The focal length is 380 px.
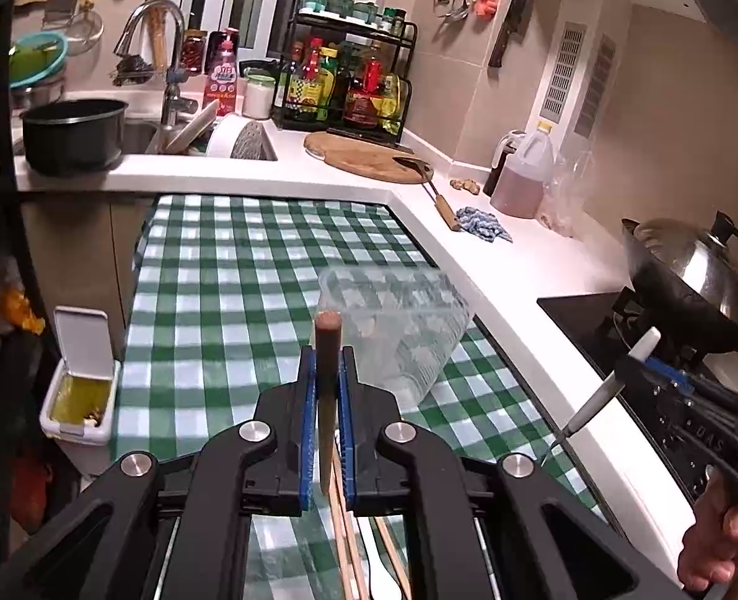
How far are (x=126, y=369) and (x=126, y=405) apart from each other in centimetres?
4.7

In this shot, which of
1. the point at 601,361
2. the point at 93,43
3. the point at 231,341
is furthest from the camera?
the point at 93,43

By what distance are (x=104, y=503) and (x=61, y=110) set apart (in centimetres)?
83.3

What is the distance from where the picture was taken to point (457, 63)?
87.3 centimetres

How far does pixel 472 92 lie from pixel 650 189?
0.537m

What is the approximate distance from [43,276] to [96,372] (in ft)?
0.937

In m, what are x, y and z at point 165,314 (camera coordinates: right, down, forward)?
(-0.247, 0.022, 0.419)

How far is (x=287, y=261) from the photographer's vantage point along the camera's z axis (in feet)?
1.895

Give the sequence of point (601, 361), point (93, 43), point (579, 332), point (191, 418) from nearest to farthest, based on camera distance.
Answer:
point (191, 418), point (601, 361), point (579, 332), point (93, 43)

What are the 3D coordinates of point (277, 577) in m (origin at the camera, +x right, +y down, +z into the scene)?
(-0.064, 0.223, 0.237)

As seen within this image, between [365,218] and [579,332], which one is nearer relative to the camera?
[579,332]

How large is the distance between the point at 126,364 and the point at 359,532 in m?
0.290

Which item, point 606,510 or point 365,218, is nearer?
point 606,510

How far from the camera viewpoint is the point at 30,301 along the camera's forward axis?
1.987 ft

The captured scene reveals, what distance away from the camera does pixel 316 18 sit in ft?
2.839

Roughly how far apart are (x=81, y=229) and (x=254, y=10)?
918 mm

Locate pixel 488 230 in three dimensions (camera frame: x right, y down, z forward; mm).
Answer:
(238, -132, 720)

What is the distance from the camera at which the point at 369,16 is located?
90.5 centimetres

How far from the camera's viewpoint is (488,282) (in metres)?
0.585

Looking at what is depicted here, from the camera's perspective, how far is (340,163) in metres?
0.828

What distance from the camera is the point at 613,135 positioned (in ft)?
2.709

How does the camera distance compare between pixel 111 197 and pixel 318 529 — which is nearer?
pixel 318 529

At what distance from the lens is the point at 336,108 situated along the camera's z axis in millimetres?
1105
